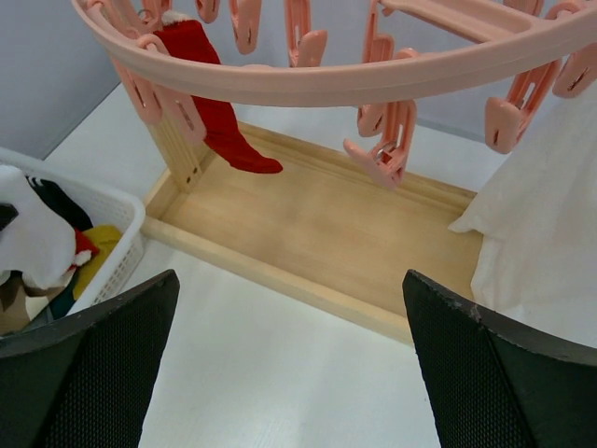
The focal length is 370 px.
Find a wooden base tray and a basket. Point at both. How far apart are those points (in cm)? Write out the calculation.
Wooden base tray: at (312, 232), depth ≈ 56.5 cm
Basket: at (106, 204), depth ≈ 51.9 cm
Difference across the image ≈ 29.8 cm
Depth difference = 56.5 - 51.9 = 4.6 cm
Straight-line distance = √(difference across the image² + depth difference²) = √(29.8² + 4.6²) = 30.2 cm
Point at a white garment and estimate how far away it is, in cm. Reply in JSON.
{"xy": [38, 243], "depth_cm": 39.5}
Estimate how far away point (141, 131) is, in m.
0.698
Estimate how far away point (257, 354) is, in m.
0.481
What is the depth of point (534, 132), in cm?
38.2
